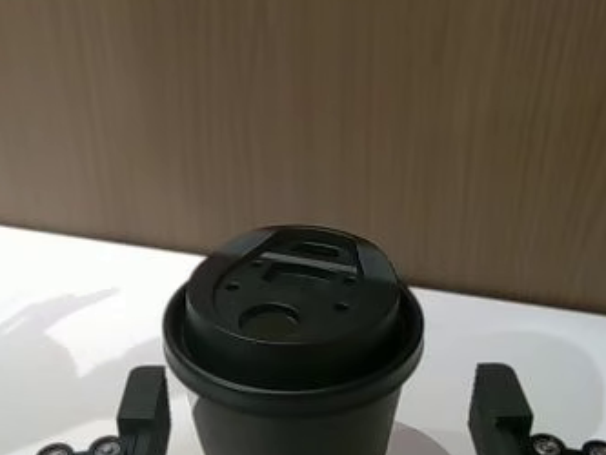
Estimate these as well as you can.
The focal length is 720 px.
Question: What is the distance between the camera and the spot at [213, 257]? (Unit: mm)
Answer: 257 mm

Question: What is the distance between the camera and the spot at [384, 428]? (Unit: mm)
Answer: 244 mm

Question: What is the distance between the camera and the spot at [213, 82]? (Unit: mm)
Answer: 421 mm

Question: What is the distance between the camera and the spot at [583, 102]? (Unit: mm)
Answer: 369 mm

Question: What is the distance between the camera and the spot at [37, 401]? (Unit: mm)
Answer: 352 mm

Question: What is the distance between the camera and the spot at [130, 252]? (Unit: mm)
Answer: 488 mm

